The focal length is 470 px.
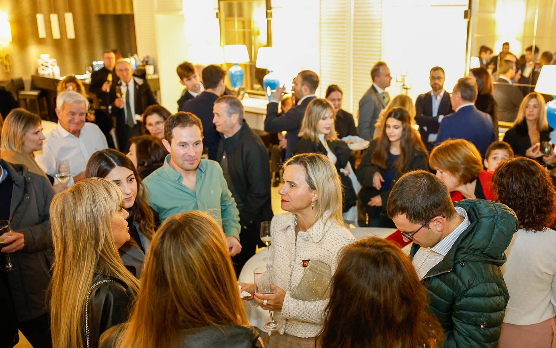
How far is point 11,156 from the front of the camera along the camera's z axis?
129 inches

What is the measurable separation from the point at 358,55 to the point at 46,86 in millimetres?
6273

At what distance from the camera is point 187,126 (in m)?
2.80

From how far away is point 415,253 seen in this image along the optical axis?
83.0 inches

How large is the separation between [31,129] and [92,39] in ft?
26.7

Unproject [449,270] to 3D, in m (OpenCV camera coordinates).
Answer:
(0.61, 0.34, 1.67)

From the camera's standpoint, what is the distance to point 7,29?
932 cm

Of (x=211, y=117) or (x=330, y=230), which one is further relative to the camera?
(x=211, y=117)

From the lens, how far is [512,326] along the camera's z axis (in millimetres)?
2152

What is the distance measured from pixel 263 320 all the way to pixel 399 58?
4.75m

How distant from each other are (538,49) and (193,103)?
381 cm

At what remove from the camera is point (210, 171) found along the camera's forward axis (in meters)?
2.95

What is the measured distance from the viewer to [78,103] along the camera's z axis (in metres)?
4.02

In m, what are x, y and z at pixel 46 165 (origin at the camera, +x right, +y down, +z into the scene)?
(-1.94, -0.07, 3.97)

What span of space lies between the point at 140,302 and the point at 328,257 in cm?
96

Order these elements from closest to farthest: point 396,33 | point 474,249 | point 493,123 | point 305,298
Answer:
point 474,249 < point 305,298 < point 493,123 < point 396,33

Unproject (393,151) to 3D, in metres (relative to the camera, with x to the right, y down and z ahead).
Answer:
(0.94, -0.18, 3.82)

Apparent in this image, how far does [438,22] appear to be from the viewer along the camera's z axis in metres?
5.83

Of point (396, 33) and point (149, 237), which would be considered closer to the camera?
point (149, 237)

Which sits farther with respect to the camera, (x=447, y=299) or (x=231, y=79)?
(x=231, y=79)

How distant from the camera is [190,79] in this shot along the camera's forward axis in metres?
5.92

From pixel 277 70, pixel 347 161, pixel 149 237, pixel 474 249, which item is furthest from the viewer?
pixel 277 70

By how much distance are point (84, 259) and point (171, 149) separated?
4.20 ft
